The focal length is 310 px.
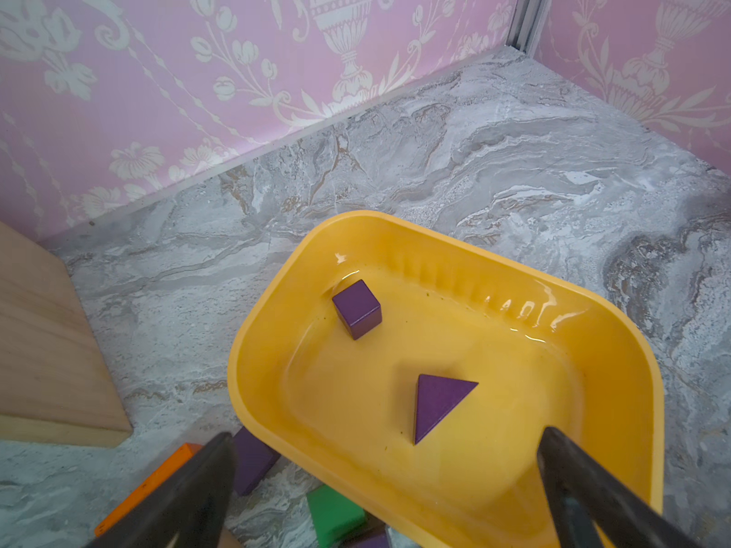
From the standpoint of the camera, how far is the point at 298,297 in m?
0.24

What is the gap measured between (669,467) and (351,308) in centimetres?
24.6

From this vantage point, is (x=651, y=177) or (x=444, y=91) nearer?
(x=651, y=177)

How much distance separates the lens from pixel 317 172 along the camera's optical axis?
0.37 m

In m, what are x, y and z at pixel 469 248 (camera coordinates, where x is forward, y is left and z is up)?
(0.219, -0.077, 0.018)

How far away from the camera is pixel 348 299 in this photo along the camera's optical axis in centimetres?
24.6

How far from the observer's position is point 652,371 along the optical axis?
0.17 metres

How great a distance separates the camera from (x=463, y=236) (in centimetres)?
30.5

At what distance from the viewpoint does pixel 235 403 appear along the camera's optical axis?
18.3 cm

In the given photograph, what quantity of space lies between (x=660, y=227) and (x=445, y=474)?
0.31 meters

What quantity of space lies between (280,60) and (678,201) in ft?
1.52

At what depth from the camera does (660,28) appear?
359 mm

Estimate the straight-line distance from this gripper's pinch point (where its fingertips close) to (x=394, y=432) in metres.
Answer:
0.14

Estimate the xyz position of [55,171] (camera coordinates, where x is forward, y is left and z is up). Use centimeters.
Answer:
(33.2, 30.9, 9.7)

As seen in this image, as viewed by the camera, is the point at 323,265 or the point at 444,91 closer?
the point at 323,265

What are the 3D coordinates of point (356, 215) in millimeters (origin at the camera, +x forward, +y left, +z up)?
(245, 6, 44)

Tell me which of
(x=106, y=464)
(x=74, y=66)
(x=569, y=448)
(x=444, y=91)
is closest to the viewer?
(x=569, y=448)

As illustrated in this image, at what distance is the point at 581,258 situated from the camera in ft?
0.92

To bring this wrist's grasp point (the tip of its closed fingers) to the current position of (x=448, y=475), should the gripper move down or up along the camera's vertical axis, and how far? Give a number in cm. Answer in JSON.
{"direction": "down", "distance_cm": 7.9}

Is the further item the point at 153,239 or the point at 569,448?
the point at 153,239

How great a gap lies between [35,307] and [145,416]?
0.11 meters

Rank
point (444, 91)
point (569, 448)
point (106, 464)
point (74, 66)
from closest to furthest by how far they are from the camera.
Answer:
point (569, 448)
point (106, 464)
point (74, 66)
point (444, 91)

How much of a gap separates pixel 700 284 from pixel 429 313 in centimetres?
24.9

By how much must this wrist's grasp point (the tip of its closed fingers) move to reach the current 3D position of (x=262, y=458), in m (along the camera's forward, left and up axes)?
(0.120, 0.076, -0.067)

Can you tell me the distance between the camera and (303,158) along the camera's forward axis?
380 millimetres

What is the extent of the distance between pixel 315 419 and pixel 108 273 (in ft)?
0.83

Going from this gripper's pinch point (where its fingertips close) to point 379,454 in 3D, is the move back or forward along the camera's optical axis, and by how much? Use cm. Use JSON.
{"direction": "forward", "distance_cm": 12.2}
